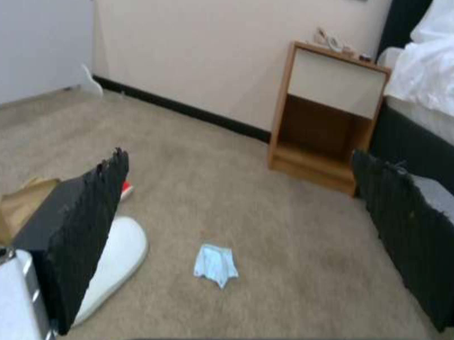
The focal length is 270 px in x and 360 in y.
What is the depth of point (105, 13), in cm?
156.4
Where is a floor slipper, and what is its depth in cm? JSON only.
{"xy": [114, 264], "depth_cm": 59.7}
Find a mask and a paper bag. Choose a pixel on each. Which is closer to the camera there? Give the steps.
Mask: pixel (215, 263), depth ≈ 70.5 cm
Paper bag: pixel (13, 212), depth ≈ 61.1 cm
Depths: 61.1 < 70.5
Answer: paper bag
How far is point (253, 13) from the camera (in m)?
1.431
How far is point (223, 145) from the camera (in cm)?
137.6
